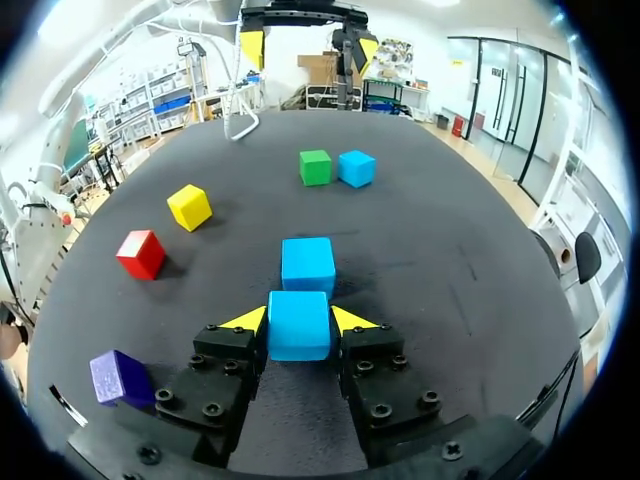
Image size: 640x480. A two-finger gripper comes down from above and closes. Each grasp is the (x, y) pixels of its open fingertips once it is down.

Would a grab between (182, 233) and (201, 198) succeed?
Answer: Yes

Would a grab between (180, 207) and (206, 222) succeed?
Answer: Yes

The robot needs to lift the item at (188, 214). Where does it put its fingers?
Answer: [[165, 227], [222, 203]]

